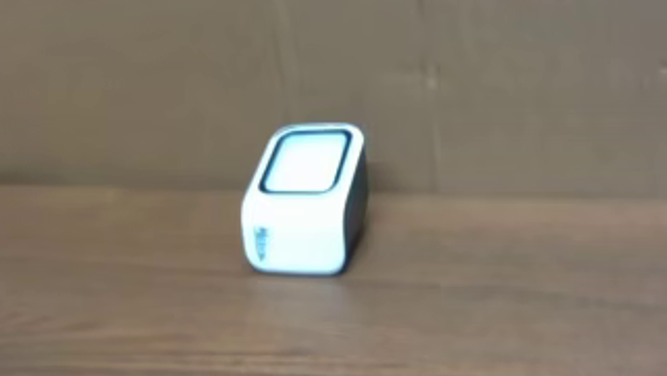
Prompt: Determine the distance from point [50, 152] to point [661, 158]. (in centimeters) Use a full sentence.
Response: Taking depth into account, point [50, 152] and point [661, 158] are 69.8 centimeters apart.

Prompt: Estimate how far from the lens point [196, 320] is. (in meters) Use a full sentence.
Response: The z-distance from the camera to point [196, 320] is 0.522 meters.

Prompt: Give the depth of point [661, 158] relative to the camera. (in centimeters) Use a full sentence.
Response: In this image, the depth of point [661, 158] is roughly 58.7 centimeters.

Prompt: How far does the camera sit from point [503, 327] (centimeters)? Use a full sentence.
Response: Point [503, 327] is at a depth of 46.5 centimeters.

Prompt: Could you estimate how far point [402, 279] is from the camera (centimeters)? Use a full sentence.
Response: Point [402, 279] lies at roughly 53.7 centimeters from the camera.

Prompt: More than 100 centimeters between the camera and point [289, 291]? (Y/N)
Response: N.

